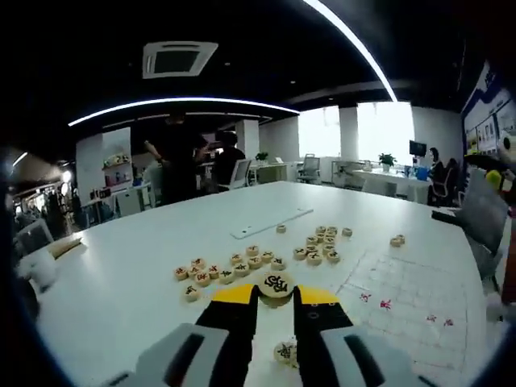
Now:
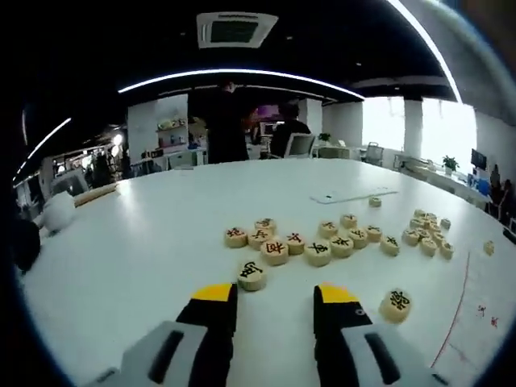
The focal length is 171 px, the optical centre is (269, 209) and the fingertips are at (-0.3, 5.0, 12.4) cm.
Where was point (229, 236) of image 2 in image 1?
[177, 274]
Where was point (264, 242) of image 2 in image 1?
[196, 274]
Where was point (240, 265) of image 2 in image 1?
[185, 289]
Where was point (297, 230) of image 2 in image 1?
[215, 263]
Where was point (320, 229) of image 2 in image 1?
[230, 260]
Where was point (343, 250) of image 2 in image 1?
[241, 272]
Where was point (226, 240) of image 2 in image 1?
[176, 276]
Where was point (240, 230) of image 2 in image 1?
[183, 269]
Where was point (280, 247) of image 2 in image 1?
[204, 276]
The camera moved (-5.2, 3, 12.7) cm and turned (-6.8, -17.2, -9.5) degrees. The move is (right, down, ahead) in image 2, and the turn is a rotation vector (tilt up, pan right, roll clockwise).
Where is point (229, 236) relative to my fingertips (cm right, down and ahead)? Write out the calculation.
Same point in image 1: (177, 274)
Lens distortion: too large to triangulate
Depth by eye ~ 18.0 cm
Right of the camera ~ -4.4 cm
Down from the camera ~ 3.0 cm
From the fingertips = (right, down, depth) - fingertips = (-4.4, 3.0, 18.0) - (-0.3, 5.0, 12.4) = (-4.1, -2.0, 5.6) cm
Between the fingers? no
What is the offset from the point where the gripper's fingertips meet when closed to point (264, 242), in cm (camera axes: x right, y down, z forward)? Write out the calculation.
Same point in image 1: (196, 274)
Lens distortion: too large to triangulate
Depth by eye ~ 16.9 cm
Right of the camera = (x - centre x) * depth / focal length = (264 - 269) * 16.9 / 171 = -0.5 cm
Down from the camera = (y - centre y) * depth / focal length = (242 - 209) * 16.9 / 171 = 3.3 cm
From the fingertips = (right, down, depth) - fingertips = (-0.5, 3.3, 16.9) - (-0.3, 5.0, 12.4) = (-0.2, -1.7, 4.5) cm
Between the fingers? no
